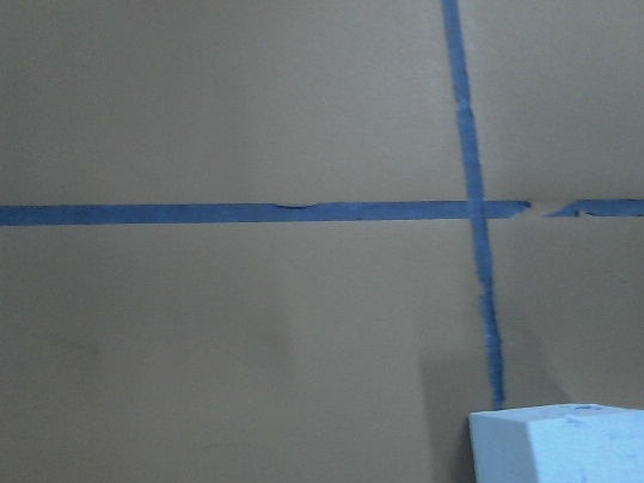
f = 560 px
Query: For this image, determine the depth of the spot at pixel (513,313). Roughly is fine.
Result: About 294 mm
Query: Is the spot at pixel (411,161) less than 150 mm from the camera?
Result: No
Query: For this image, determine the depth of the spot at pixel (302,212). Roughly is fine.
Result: About 295 mm
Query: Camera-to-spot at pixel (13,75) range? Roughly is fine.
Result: About 296 mm
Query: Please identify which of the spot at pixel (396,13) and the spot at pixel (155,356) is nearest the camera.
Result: The spot at pixel (155,356)
